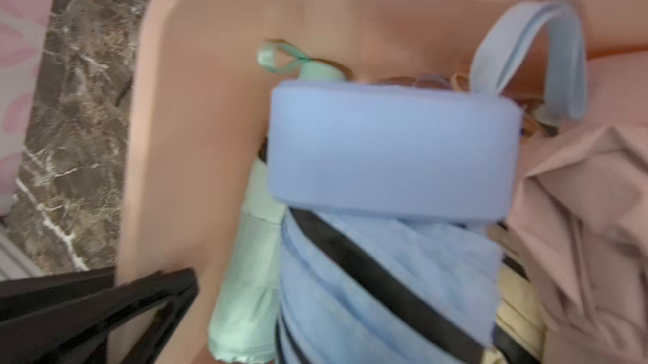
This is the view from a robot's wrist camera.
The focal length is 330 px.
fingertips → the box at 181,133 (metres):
0.116
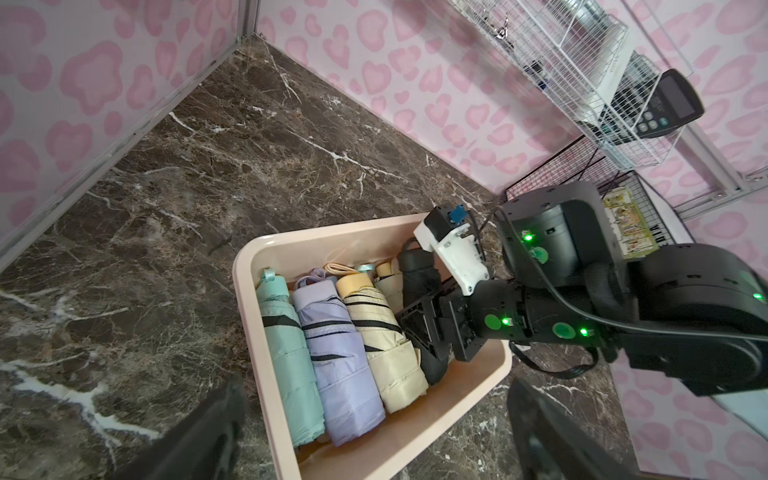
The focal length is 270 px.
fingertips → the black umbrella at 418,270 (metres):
0.240
